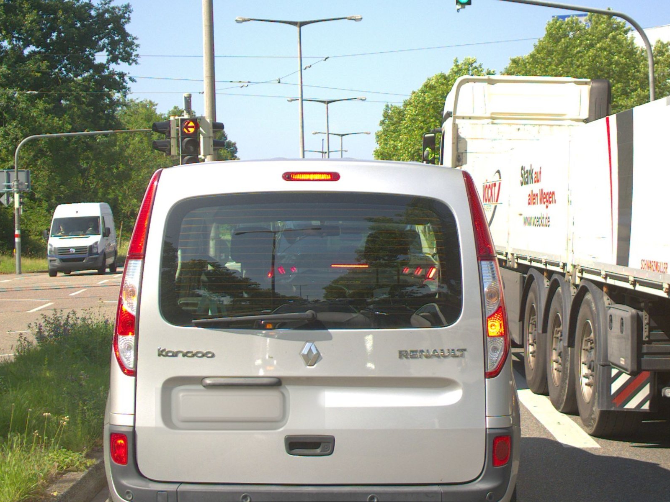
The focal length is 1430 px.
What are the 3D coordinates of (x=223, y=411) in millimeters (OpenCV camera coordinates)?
(-447, 639, 5763)

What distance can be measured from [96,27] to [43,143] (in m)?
9.00

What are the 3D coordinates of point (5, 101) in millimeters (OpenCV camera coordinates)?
(-15448, -6975, 67270)

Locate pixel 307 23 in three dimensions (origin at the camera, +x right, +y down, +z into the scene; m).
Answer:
(-1.13, -9.51, 60.18)

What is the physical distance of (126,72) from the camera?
248 feet

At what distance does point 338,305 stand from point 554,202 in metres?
6.51

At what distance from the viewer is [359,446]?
5.69m

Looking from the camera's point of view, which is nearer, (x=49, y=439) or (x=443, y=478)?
(x=443, y=478)

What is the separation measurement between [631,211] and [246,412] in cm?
384

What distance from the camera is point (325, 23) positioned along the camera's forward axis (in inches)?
2370

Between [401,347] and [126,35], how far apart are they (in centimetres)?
7134

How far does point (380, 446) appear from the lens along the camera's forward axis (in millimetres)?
5693

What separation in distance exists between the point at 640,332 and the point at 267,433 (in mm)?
3605

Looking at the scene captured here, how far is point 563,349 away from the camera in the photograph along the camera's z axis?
1170 centimetres

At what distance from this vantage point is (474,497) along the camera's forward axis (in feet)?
18.5

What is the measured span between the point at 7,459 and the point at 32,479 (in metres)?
0.38

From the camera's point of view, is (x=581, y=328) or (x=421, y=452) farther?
(x=581, y=328)

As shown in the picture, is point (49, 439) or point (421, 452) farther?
point (49, 439)

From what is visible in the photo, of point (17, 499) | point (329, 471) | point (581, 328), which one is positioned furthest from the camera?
point (581, 328)

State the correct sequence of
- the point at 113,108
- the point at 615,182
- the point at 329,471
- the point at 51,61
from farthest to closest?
the point at 113,108, the point at 51,61, the point at 615,182, the point at 329,471

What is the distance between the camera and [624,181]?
9071mm

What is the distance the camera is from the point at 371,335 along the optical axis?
576 centimetres

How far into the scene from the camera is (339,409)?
5.71 meters
